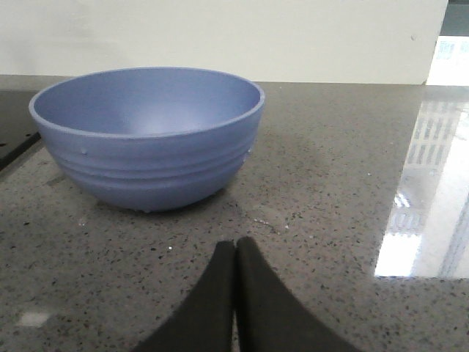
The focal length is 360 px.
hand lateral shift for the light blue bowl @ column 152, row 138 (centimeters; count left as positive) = +4.2
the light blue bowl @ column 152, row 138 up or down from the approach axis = up
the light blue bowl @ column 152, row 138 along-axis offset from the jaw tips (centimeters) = 7.4
